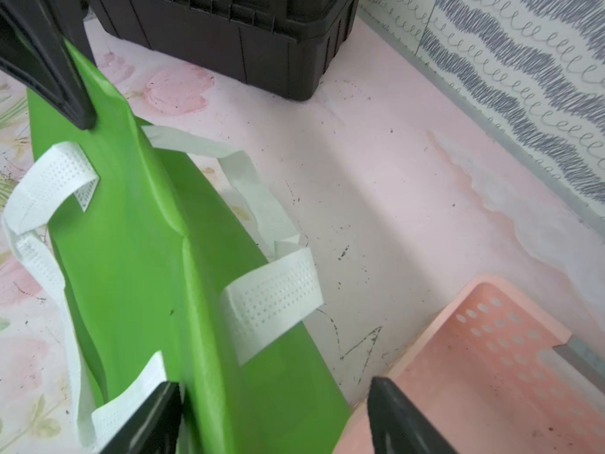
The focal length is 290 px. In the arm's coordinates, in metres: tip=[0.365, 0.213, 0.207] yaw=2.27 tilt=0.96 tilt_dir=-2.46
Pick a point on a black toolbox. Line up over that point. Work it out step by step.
Black toolbox: at (263, 26)
Spot straight below the gripper: (269, 397)
Offset right in the image ≈ -0.012 m
Offset up in the image ≈ 0.347 m
Image right, in the arm's axes = (cos(yaw), sin(yaw)) = (cos(2.27), sin(2.27)) = (-0.644, 0.765)
Image up, in the arm's axes = (-sin(yaw), cos(yaw)) = (-0.765, -0.644)
Move = offset right × image right + offset up × image up = -0.012 × (-0.644, 0.765) + 0.347 × (-0.765, -0.644) = (-0.258, -0.233) m
Goal = tip + move = (0.365, 0.213) + (-0.258, -0.233) = (0.107, -0.020) m
Length of the move = √((-0.258)² + (-0.233)²) = 0.348 m
Lined up before moving (within 0.02 m)? 0.348 ≥ 0.02, so no
